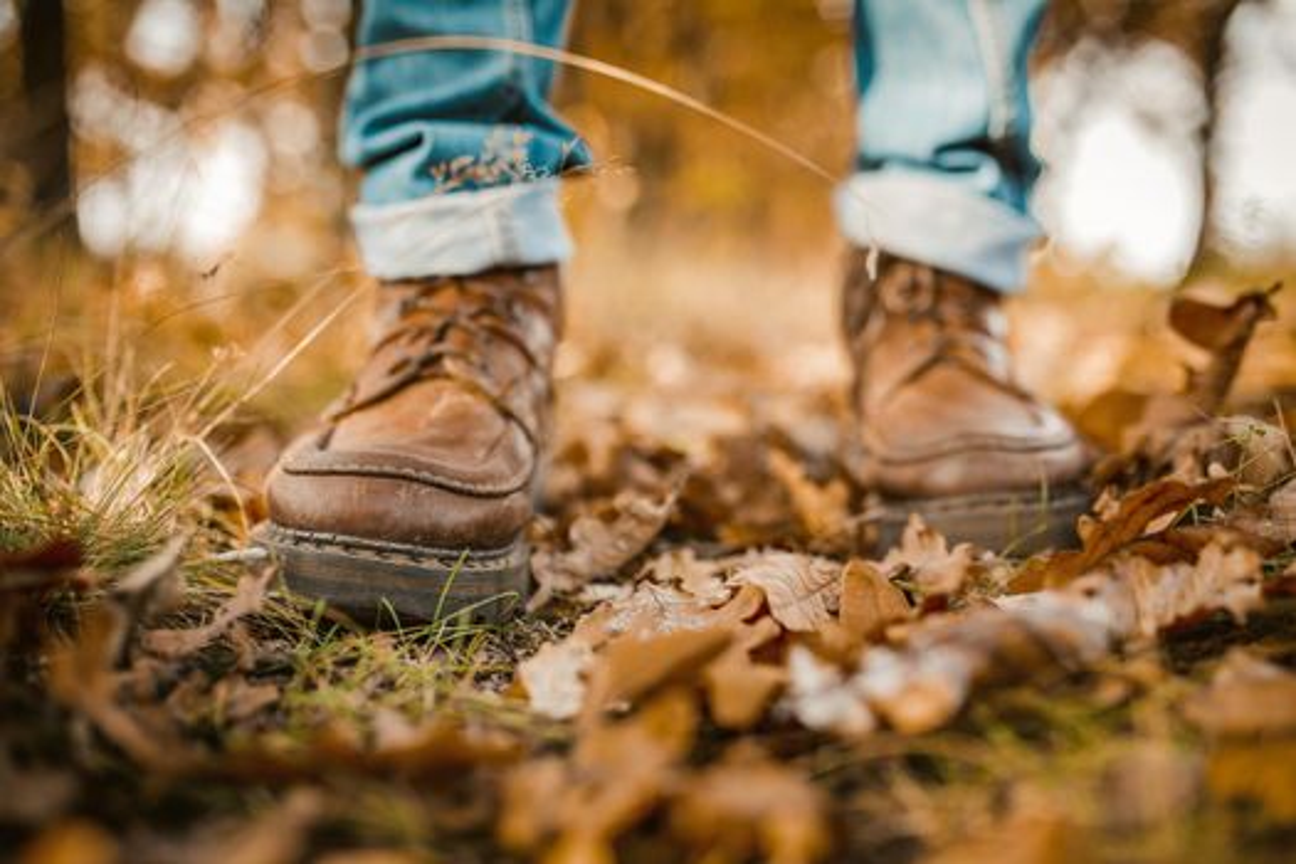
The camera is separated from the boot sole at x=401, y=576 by 50 centimeters.
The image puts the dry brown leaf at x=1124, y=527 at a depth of 48 centimeters.
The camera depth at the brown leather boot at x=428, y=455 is 53 centimeters.
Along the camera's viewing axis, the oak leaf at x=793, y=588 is 48 centimeters out.
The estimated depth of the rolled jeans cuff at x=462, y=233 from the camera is 60 centimeters.
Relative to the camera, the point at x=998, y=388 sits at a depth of 63 centimeters.
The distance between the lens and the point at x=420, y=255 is 60 centimeters.
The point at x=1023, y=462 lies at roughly 59 centimeters from the camera.
